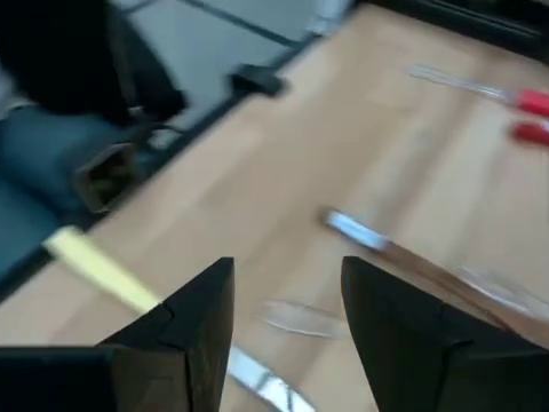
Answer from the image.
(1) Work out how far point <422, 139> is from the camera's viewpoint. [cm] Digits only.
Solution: 34.2
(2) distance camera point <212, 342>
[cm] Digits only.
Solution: 7.3
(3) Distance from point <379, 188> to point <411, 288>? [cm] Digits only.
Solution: 23.0
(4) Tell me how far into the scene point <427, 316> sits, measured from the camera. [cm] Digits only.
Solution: 6.9
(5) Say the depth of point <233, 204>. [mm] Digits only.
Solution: 284
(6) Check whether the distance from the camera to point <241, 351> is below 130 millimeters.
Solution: no
